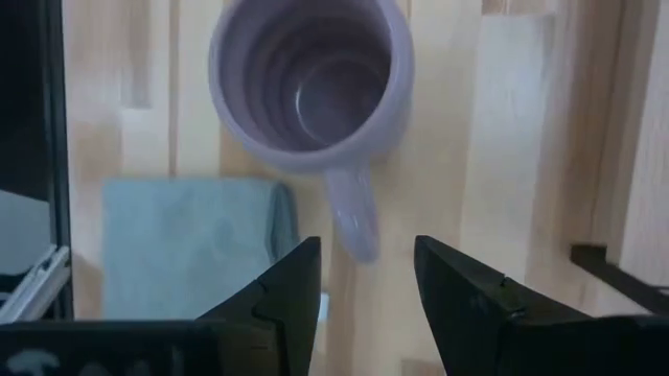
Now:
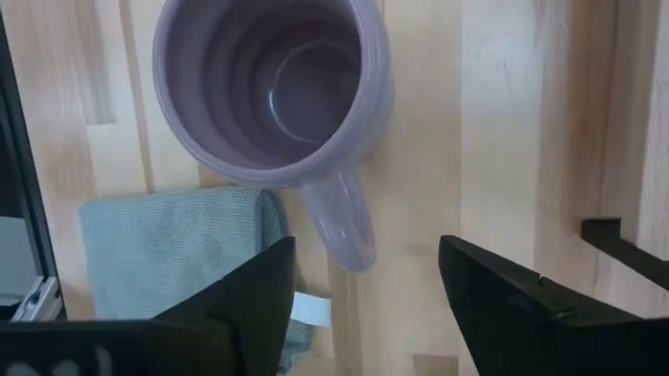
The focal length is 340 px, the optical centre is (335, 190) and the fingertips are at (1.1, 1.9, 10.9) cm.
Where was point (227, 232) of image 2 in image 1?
[241, 221]
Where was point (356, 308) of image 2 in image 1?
[353, 305]
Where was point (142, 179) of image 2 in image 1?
[166, 164]
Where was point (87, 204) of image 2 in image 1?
[110, 181]
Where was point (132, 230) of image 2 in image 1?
[151, 209]
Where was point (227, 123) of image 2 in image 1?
[259, 113]
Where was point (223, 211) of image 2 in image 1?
[239, 200]
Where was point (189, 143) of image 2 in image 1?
[232, 122]
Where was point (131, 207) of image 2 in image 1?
[152, 188]
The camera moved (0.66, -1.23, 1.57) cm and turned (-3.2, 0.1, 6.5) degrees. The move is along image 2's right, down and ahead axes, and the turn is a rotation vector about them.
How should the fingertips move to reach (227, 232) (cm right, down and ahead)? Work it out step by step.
Same point in image 1: (241, 221)
Lens distortion: small
Without the rotation = (241, 221) rotated by (3.2, -0.1, -6.5) degrees = (244, 212)
Shift in y = 212 − 232 = -20 px
Pixels from centre = 212 − 190 = 22 px
Depth = (focal length × move down − pixels from centre × move ahead) ÷ shift = (340 × (-1.23) − 22 × 1.57) ÷ (-20) = (-418.2 − 34.54) ÷ (-20) = -452.74 ÷ (-20) = 22.6 cm
Right of the camera = (x − centre x) × depth ÷ focal length = (227 − 335) × 22.6 ÷ 340 = -7.2 cm
Down from the camera = (y − centre y) × depth ÷ focal length = (232 − 190) × 22.6 ÷ 340 = 2.8 cm
Offset = (right, down, depth) − fingertips = (-7.2, 2.8, 22.6) − (1.1, 1.9, 10.9) = (-8.3, 0.9, 11.7) cm
Between the fingers? no
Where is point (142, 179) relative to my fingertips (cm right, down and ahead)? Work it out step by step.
Same point in image 1: (166, 164)
Lens distortion: small
Without the rotation = (166, 164) rotated by (3.2, -0.1, -6.5) degrees = (162, 164)
Shift in x = 162 − 142 = 20 px
Pixels from centre = 162 − 335 = -173 px
Depth = (focal length × move right − pixels from centre × move ahead) ÷ shift = (340 × 0.66 − (-173) × 1.57) ÷ 20 = (224.4 − (-271.61)) ÷ 20 = 496.01 ÷ 20 = 24.8 cm
Right of the camera = (x − centre x) × depth ÷ focal length = (142 − 335) × 24.8 ÷ 340 = -14.1 cm
Down from the camera = (y − centre y) × depth ÷ focal length = (179 − 190) × 24.8 ÷ 340 = -0.8 cm
Offset = (right, down, depth) − fingertips = (-14.1, -0.8, 24.8) − (1.1, 1.9, 10.9) = (-15.2, -2.7, 13.9) cm
Between the fingers? no
